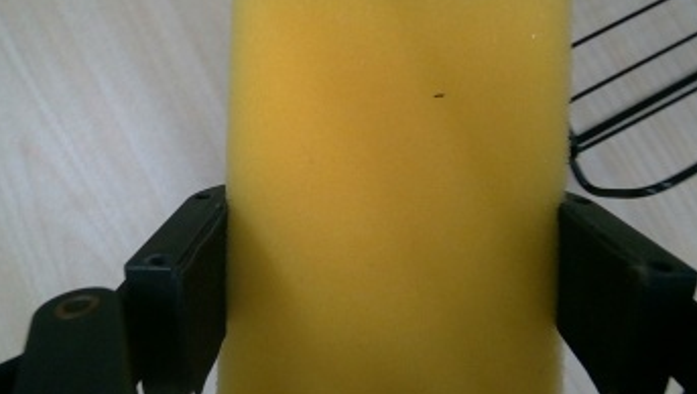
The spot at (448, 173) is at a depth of 0.074 m.
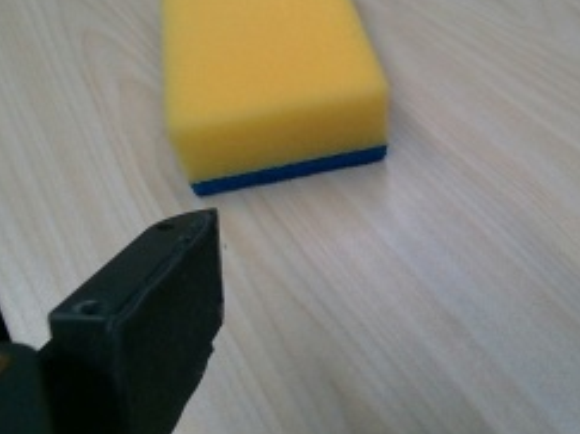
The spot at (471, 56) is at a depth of 0.210 m.
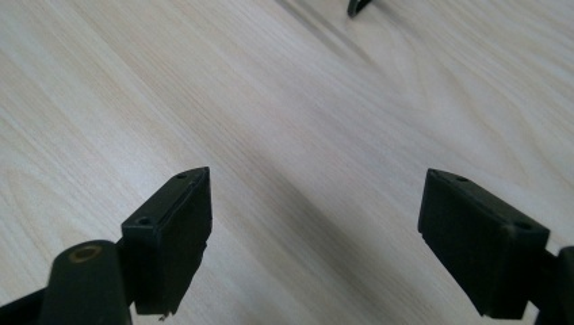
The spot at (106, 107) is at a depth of 0.151 m.
